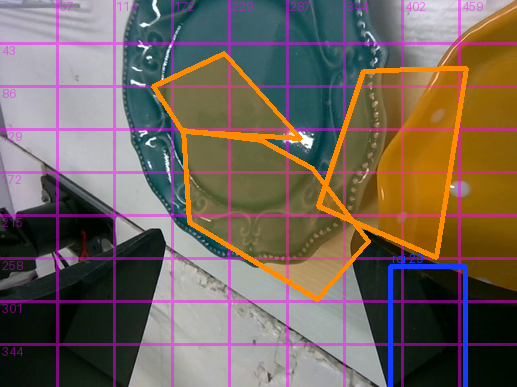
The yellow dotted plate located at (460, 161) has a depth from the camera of 13.2 cm.
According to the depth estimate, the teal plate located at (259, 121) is 19.5 cm from the camera.
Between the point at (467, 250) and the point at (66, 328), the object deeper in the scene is the point at (467, 250).
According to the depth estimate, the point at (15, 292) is 7.6 cm from the camera.
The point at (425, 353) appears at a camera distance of 8.3 cm.
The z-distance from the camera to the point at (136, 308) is 11.7 cm.
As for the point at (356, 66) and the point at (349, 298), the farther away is the point at (349, 298).
